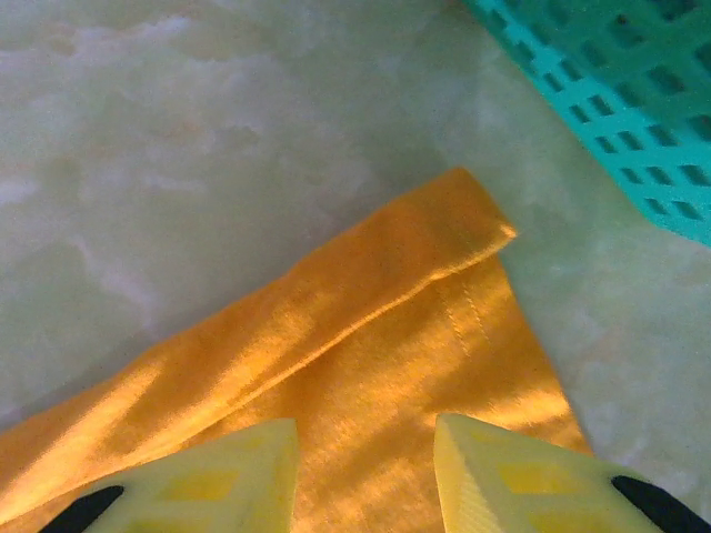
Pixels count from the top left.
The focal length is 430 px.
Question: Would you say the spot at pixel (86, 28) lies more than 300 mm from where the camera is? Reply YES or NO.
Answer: NO

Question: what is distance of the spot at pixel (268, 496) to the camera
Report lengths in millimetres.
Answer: approximately 69 mm

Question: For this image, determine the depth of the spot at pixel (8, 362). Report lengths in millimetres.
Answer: approximately 133 mm

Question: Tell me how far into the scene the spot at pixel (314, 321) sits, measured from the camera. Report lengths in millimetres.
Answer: approximately 119 mm

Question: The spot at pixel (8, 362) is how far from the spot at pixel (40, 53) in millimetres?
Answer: approximately 94 mm

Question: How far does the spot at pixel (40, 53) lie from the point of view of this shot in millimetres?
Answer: approximately 127 mm

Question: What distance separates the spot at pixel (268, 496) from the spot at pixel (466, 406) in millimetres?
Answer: approximately 80 mm

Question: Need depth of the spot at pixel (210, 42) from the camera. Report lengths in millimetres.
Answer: approximately 128 mm

